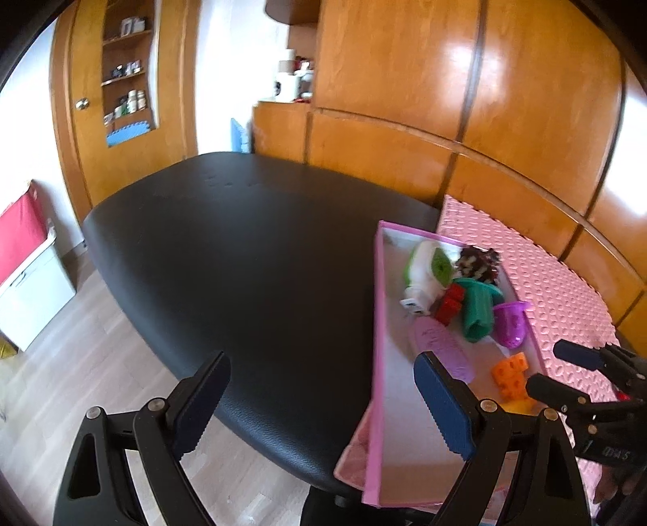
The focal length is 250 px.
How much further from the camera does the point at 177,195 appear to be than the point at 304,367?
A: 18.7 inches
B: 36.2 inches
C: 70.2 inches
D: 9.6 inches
D
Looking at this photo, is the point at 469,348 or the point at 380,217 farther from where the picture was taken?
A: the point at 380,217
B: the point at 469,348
A
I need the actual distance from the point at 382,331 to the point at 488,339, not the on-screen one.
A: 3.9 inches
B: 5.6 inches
B
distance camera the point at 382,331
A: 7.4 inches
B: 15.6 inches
A
